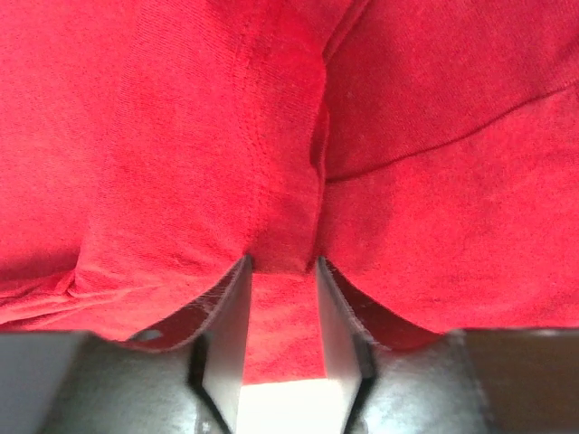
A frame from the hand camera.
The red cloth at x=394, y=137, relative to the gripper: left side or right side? Right
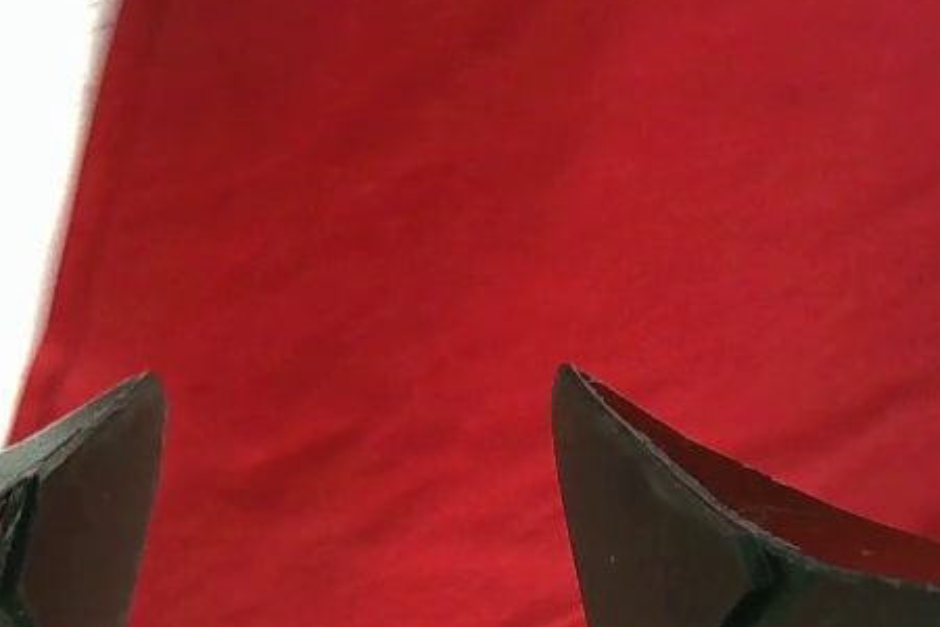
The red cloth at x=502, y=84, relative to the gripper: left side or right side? Right
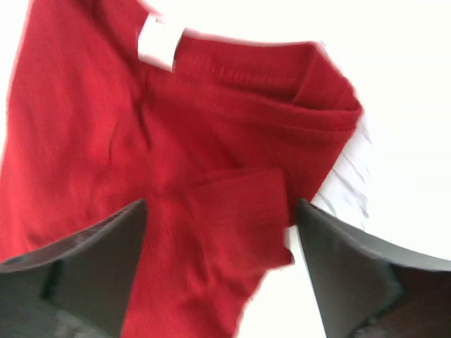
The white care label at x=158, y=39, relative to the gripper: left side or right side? Left
